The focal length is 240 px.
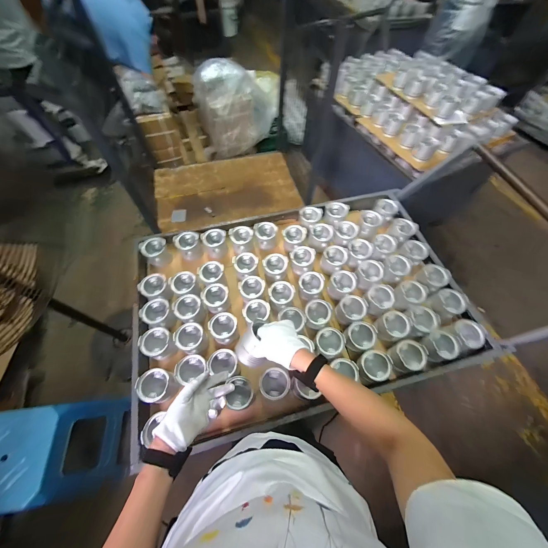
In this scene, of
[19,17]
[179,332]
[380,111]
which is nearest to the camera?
[179,332]

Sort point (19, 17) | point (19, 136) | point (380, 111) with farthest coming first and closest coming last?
point (19, 136) → point (19, 17) → point (380, 111)

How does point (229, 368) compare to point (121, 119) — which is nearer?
point (229, 368)

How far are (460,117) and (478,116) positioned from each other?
0.146 metres

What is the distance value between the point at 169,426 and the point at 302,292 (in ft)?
1.687

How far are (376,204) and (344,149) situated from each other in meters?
0.501

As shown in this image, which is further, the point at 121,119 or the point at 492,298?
the point at 492,298

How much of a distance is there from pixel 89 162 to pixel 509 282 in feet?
10.281

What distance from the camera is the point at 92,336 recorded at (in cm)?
134.9

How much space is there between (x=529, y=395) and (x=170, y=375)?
5.788ft

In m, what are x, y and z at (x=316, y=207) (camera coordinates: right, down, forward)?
(0.173, -0.270, 0.965)

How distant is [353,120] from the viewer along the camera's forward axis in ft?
4.498

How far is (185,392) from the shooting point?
1.598 ft

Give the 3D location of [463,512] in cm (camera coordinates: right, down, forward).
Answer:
(15.7, 19.7, 19.8)

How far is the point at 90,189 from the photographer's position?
1861 mm

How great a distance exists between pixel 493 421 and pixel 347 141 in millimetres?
1665

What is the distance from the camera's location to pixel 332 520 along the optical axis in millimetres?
245

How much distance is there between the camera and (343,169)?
4.617 feet

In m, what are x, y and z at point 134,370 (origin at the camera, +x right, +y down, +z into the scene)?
(-0.406, 0.281, 0.695)

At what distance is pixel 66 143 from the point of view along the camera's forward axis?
179.3cm

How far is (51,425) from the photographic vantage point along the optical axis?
780 millimetres

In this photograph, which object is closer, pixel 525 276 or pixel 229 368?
pixel 229 368

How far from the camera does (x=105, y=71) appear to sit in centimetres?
127.1
